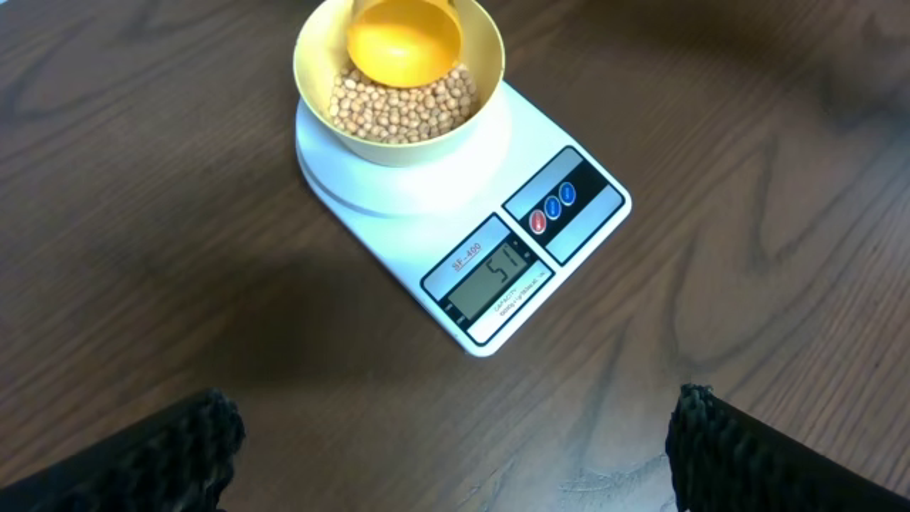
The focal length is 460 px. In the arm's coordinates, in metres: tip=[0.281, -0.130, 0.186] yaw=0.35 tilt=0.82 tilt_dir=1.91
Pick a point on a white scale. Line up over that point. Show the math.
White scale: pixel (481, 222)
Spot straight below the gripper: (453, 428)
Gap right in the image ≈ 0.017 m
Gap up in the image ≈ 0.123 m
Image right, in the arm's axes = (cos(yaw), sin(yaw)) = (cos(0.35), sin(0.35)) = (0.939, 0.343)
Image up, in the arm's axes = (-sin(yaw), cos(yaw)) = (-0.343, 0.939)
Move = gap right × image right + gap up × image up = 0.017 × (0.939, 0.343) + 0.123 × (-0.343, 0.939) = (-0.026, 0.121) m
Goal = tip + move = (0.281, -0.130) + (-0.026, 0.121) = (0.255, -0.009) m
Length of the move = √((-0.026)² + 0.121²) = 0.124 m
Lined up before moving (within 0.02 m)? 0.124 ≥ 0.02, so no
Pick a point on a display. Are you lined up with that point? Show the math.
Display: pixel (504, 265)
Spot straight below the gripper: (453, 428)
Gap right in the image ≈ 0.031 m
Gap up in the image ≈ 0.096 m
Image right, in the arm's axes = (cos(yaw), sin(yaw)) = (cos(0.35), sin(0.35)) = (0.939, 0.343)
Image up, in the arm's axes = (-sin(yaw), cos(yaw)) = (-0.343, 0.939)
Move = gap right × image right + gap up × image up = 0.031 × (0.939, 0.343) + 0.096 × (-0.343, 0.939) = (-0.004, 0.101) m
Goal = tip + move = (0.281, -0.130) + (-0.004, 0.101) = (0.277, -0.029) m
Length of the move = √((-0.004)² + 0.101²) = 0.101 m
Lined up (within 0.02 m)? 0.101 ≥ 0.02, so no
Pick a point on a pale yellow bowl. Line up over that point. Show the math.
Pale yellow bowl: pixel (320, 50)
Spot straight below the gripper: (453, 428)
Gap right in the image ≈ -0.082 m
Gap up in the image ≈ 0.213 m
Image right, in the arm's axes = (cos(yaw), sin(yaw)) = (cos(0.35), sin(0.35)) = (0.939, 0.343)
Image up, in the arm's axes = (-sin(yaw), cos(yaw)) = (-0.343, 0.939)
Move = gap right × image right + gap up × image up = -0.082 × (0.939, 0.343) + 0.213 × (-0.343, 0.939) = (-0.150, 0.172) m
Goal = tip + move = (0.281, -0.130) + (-0.150, 0.172) = (0.131, 0.042) m
Length of the move = √((-0.150)² + 0.172²) = 0.228 m
Lined up before moving (within 0.02 m)? 0.228 ≥ 0.02, so no
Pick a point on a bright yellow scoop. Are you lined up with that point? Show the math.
Bright yellow scoop: pixel (405, 30)
Spot straight below the gripper: (453, 428)
Gap right in the image ≈ -0.029 m
Gap up in the image ≈ 0.213 m
Image right, in the arm's axes = (cos(yaw), sin(yaw)) = (cos(0.35), sin(0.35)) = (0.939, 0.343)
Image up, in the arm's axes = (-sin(yaw), cos(yaw)) = (-0.343, 0.939)
Move = gap right × image right + gap up × image up = -0.029 × (0.939, 0.343) + 0.213 × (-0.343, 0.939) = (-0.100, 0.190) m
Goal = tip + move = (0.281, -0.130) + (-0.100, 0.190) = (0.181, 0.060) m
Length of the move = √((-0.100)² + 0.190²) = 0.215 m
Lined up (within 0.02 m)? 0.215 ≥ 0.02, so no
